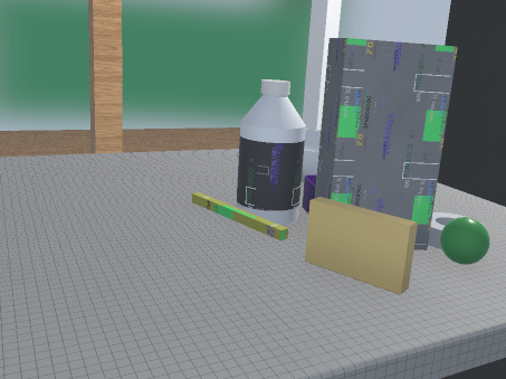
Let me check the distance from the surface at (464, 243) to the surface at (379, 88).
Approximately 0.153 m

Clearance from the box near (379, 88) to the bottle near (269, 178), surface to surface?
Approximately 0.022 m

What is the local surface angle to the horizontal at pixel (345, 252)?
Approximately 90 deg

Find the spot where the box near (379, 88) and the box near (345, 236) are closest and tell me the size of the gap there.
Approximately 0.024 m

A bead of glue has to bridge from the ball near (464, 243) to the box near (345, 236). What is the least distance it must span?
Approximately 0.069 m

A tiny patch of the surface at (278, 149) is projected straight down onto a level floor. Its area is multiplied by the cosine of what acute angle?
Approximately 90 deg

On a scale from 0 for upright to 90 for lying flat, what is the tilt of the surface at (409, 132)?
Approximately 0 deg

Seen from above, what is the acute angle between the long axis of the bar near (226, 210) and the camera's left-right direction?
Approximately 48 deg

